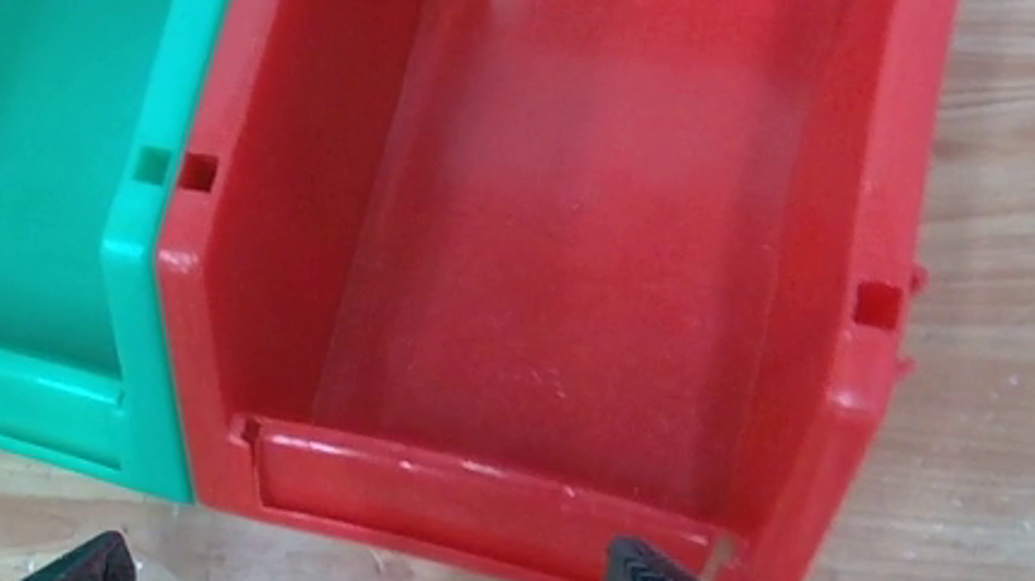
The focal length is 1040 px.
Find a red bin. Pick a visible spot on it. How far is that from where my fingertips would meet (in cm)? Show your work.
Where the fingertips would meet: pixel (369, 565), depth ≈ 14.9 cm
Red bin: pixel (536, 243), depth ≈ 24.5 cm
Ahead = object depth − fingertip depth = 24.5 − 14.9 = 9.6 cm
Right of the fingertips ≈ 3.6 cm
Down from the fingertips ≈ -6.3 cm
Total distance = √(ahead² + right² + down²) = √(9.6² + 3.6² + (-6.3)²) = 12.0 cm
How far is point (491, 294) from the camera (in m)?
0.245
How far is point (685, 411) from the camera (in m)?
0.232
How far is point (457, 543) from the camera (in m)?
0.207
